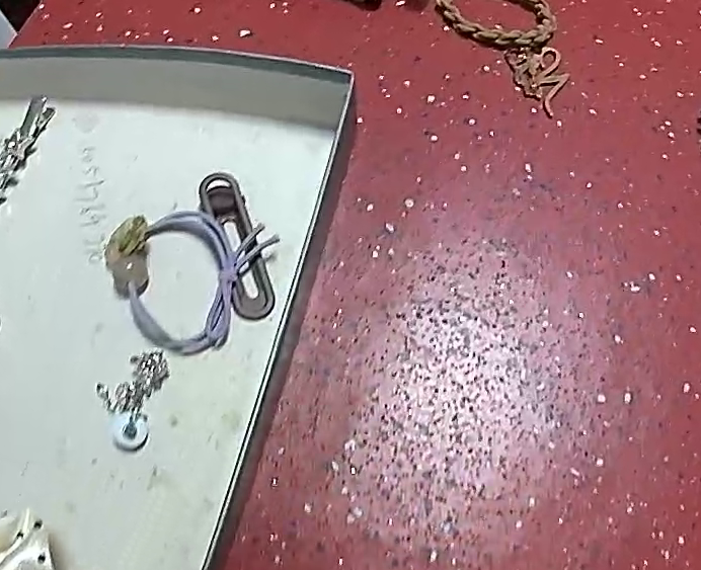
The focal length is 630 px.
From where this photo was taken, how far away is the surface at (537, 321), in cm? 23.0 centimetres
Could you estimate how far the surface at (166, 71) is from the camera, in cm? 24.6 centimetres
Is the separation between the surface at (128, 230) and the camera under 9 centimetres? no
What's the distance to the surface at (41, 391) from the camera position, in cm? 21.0 centimetres
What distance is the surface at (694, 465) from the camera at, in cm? 21.1 centimetres
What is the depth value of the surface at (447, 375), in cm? 22.0 centimetres
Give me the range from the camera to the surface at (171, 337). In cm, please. 21.8 centimetres
